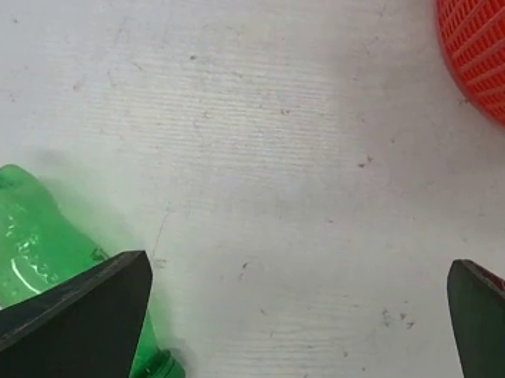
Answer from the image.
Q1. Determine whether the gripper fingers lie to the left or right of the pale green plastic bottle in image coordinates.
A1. right

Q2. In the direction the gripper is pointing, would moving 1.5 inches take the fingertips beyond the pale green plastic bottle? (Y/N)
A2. N

